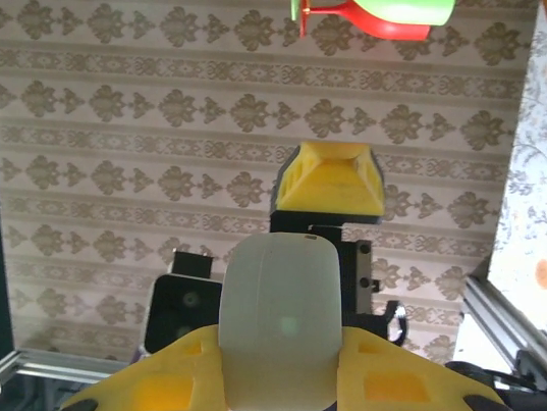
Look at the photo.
In this picture, how far from the camera is point (15,10)? Answer in cm.

72.7 cm.

Quick one: depth of point (239,330)? Answer in cm.

The depth is 8.6 cm.

How far are point (15,10) and point (239,330) from each other? Answer in cm.

Best guess: 88.5 cm.

What's the spatial distance between point (266,315) and point (41,188)? Answer in cm.

About 85.5 cm.

What's the distance from my viewpoint to point (354,134)? Answer in cm.

Its depth is about 70.8 cm.

Tell which is farther away: point (235,2) or point (41,188).

Point (41,188) is the more distant one.

How far is point (354,134) to point (235,2)? Answer in cm.

30.9 cm

Need depth of point (381,346) from the camera. Answer in cm.

Close to 8.2 cm.

